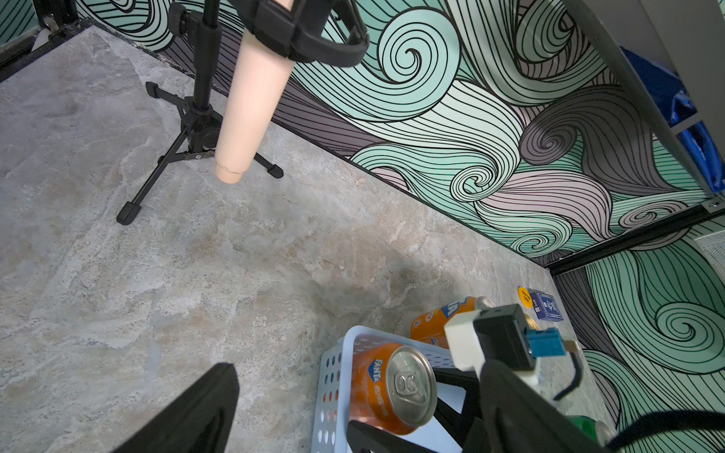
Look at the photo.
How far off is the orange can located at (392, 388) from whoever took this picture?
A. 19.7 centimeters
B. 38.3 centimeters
A
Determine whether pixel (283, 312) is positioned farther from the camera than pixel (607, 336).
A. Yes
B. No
B
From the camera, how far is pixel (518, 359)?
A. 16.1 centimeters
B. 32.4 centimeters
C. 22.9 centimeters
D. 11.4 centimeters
A
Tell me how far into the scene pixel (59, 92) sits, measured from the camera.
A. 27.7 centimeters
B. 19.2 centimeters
A
